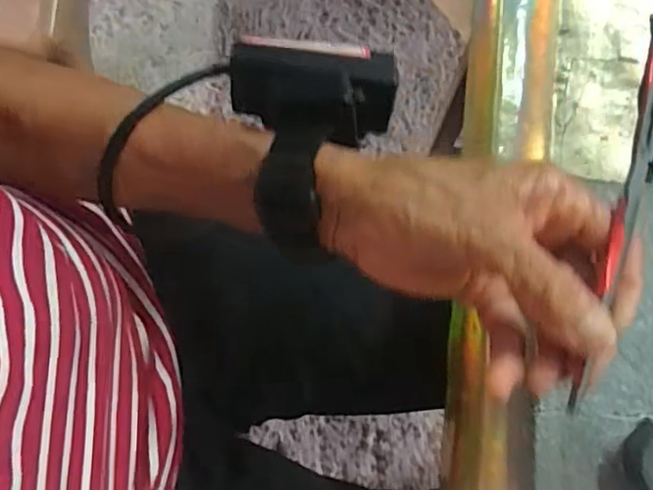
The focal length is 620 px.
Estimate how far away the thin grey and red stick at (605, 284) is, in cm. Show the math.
Endpoints: (643, 154), (567, 407)
Physical span ≈ 9.7 cm
Apparent span = √((643 - 567)² + (407 - 154)²) = 264 px
Depth = focal length × physical span / apparent span = 620 × 9.7 / 264 = 22.8 cm
